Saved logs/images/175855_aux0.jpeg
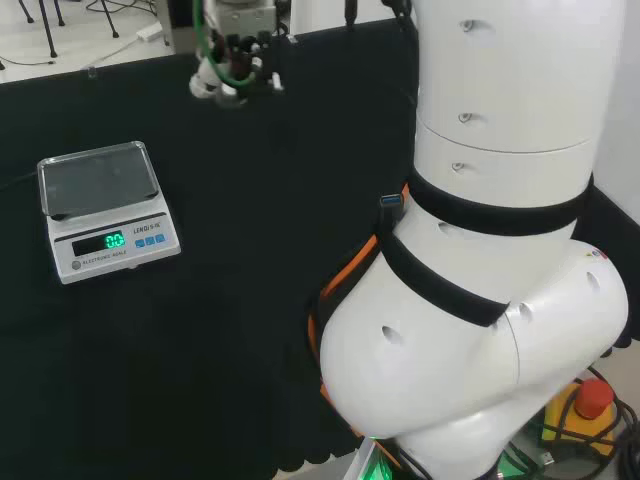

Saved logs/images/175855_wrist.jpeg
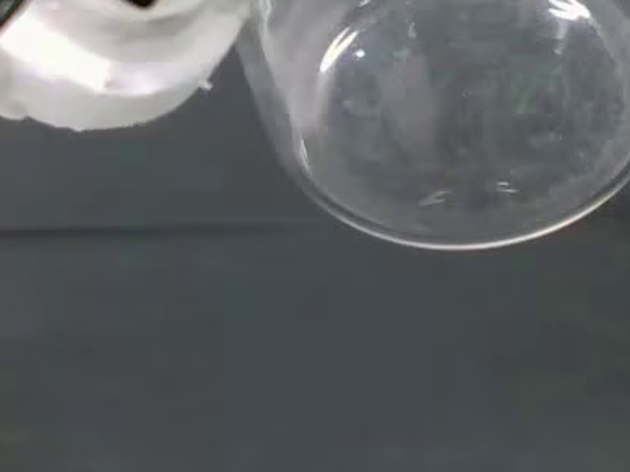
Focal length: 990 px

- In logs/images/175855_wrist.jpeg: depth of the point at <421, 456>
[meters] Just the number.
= 0.353
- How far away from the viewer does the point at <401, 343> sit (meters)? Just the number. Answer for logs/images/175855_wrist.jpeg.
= 0.394
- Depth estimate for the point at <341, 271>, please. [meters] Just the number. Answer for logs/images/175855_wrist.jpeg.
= 0.426
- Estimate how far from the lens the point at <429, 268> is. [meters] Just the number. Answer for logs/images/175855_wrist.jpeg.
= 0.427
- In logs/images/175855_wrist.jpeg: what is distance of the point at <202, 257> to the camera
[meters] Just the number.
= 0.433
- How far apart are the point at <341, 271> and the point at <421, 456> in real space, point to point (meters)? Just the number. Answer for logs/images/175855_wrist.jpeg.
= 0.099
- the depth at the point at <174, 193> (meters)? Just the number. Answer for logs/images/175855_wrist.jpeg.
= 0.466
